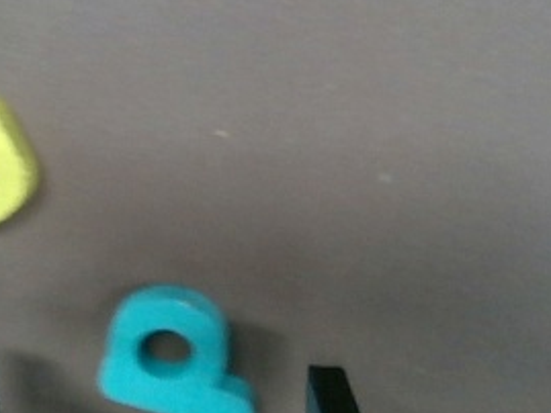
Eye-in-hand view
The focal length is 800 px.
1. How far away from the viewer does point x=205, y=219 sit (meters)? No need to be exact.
0.16 meters
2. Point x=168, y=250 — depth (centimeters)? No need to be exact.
16 centimeters
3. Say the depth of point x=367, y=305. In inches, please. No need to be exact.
7 inches
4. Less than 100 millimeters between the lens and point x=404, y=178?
no
